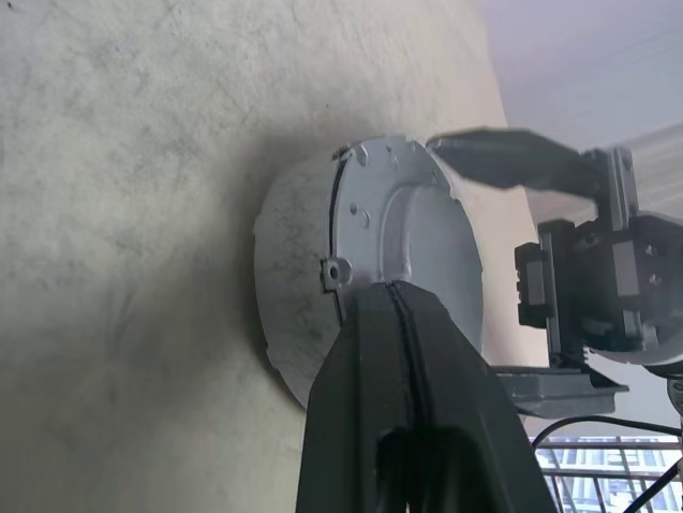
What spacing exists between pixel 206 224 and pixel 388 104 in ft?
0.496

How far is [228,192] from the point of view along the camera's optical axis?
115 millimetres

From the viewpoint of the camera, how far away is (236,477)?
9.9 centimetres

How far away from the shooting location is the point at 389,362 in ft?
0.216

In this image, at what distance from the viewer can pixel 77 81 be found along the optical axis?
0.086 metres

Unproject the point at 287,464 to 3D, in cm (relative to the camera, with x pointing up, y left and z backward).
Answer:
(-5.6, 1.4, -11.3)

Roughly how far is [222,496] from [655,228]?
0.165 metres

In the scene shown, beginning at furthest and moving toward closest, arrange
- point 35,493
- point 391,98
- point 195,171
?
point 391,98 > point 195,171 > point 35,493

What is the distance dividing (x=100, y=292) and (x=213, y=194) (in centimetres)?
3.9

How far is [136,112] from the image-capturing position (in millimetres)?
96

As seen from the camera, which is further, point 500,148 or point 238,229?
point 500,148

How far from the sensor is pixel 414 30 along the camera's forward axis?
0.951ft

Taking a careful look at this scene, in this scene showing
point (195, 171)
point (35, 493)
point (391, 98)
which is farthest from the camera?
point (391, 98)

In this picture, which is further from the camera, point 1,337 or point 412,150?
point 412,150

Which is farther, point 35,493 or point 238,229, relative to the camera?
point 238,229

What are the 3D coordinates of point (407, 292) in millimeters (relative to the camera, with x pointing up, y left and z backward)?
(-7, -14, -88)

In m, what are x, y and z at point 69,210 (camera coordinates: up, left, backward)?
(0.009, 0.052, -0.080)

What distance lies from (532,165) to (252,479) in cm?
14.3

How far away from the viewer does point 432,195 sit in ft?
0.465

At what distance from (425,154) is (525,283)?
3.26 inches

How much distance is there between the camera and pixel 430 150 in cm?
16.0

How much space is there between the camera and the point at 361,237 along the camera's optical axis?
4.15 inches

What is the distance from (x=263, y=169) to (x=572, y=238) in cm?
13.1
